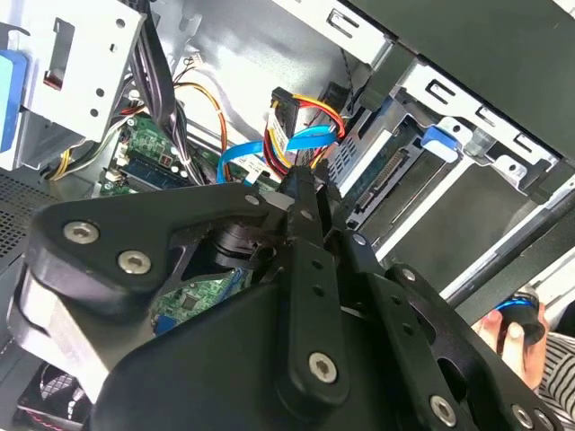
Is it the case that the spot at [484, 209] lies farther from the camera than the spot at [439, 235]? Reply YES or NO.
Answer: NO
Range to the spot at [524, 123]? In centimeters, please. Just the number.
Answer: 14.0
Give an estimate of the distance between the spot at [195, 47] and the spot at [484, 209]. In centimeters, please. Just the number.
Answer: 24.6
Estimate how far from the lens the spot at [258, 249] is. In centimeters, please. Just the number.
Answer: 11.2
